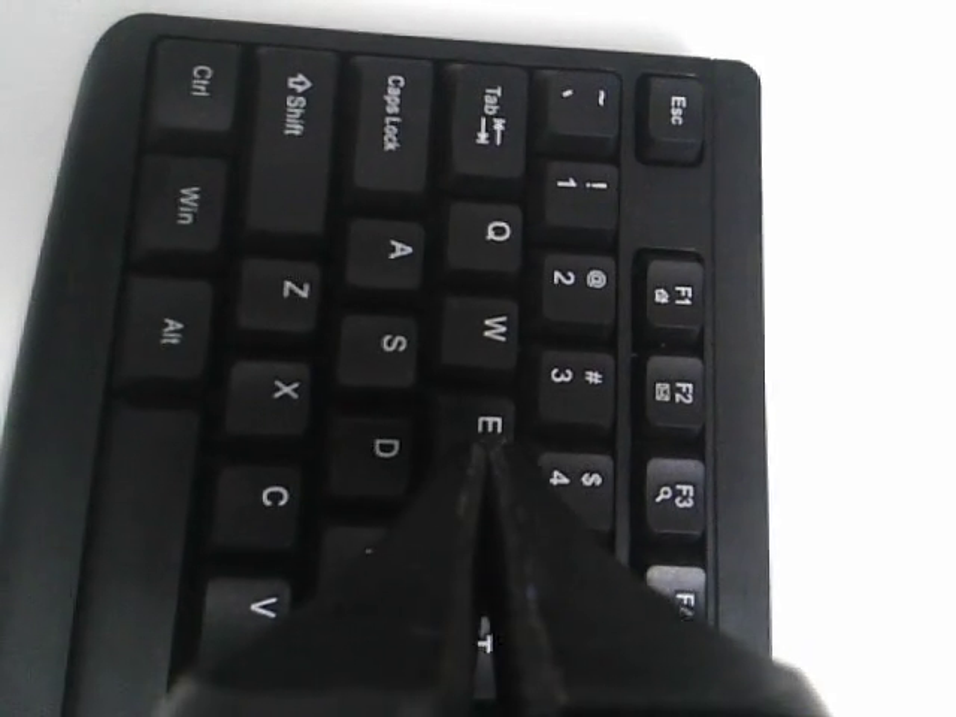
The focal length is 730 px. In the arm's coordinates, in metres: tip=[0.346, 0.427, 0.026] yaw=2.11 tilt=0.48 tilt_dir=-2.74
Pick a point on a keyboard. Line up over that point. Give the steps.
Keyboard: at (344, 254)
Where the gripper would land: (477, 522)
Gap right in the image ≈ -0.026 m
Gap up in the image ≈ 0.050 m
Image right, in the arm's axes = (cos(yaw), sin(yaw)) = (cos(2.11), sin(2.11)) = (-0.513, 0.858)
Image up, in the arm's axes = (-sin(yaw), cos(yaw)) = (-0.858, -0.513)
Move = gap right · image right + gap up · image up = -0.026 · (-0.513, 0.858) + 0.050 · (-0.858, -0.513) = (-0.030, -0.048) m
Target = tip + move = (0.346, 0.427) + (-0.030, -0.048) = (0.316, 0.379) m
Length of the move = √((-0.030)² + (-0.048)²) = 0.057 m
Lined up before moving (within 0.02 m)? 0.057 ≥ 0.02, so no
